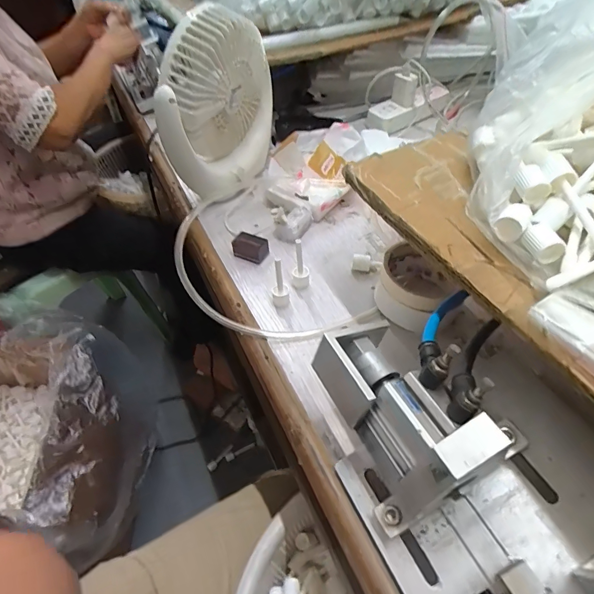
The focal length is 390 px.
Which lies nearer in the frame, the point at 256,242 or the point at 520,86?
the point at 520,86

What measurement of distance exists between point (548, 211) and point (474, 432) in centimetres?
15.9

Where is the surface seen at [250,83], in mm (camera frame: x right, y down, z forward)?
(-62, -285, 529)

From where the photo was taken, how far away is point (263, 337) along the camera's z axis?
0.395 m

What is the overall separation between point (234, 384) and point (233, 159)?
0.684m

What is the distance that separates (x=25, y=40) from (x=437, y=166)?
0.850 m

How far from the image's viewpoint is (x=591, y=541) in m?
0.225

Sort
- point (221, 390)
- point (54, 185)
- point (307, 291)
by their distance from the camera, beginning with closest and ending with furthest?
point (307, 291) < point (54, 185) < point (221, 390)

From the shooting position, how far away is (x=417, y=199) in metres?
0.322

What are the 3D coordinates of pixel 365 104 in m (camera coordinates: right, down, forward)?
(0.124, -0.347, 0.715)

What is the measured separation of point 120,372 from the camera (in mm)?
957

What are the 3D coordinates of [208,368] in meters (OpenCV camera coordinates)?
(-0.240, 0.196, 1.069)

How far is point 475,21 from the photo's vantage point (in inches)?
27.97

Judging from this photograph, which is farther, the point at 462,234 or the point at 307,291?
the point at 307,291

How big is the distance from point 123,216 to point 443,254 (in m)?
0.820

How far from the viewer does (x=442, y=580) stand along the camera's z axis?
24.1cm

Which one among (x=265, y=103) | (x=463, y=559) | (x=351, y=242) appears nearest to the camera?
(x=463, y=559)

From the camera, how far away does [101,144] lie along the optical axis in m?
1.036

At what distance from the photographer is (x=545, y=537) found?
0.767 feet

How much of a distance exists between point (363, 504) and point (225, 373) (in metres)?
0.837

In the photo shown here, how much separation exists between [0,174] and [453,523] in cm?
87.9

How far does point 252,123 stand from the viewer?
1.860 ft

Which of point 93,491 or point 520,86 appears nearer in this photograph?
point 520,86
